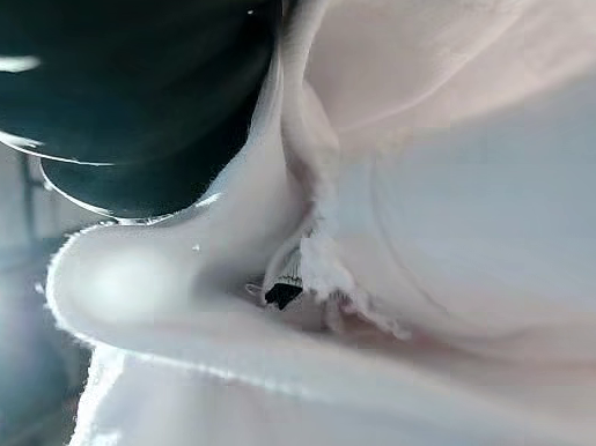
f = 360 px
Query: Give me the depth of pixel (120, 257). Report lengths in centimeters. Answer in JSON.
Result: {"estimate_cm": 7}
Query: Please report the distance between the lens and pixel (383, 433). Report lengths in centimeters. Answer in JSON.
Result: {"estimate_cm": 7}
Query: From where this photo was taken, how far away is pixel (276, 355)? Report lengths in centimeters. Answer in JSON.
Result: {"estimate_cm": 8}
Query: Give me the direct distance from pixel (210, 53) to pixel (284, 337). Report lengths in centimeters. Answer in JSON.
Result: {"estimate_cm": 6}
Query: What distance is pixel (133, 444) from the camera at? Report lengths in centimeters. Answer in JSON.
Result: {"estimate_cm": 7}
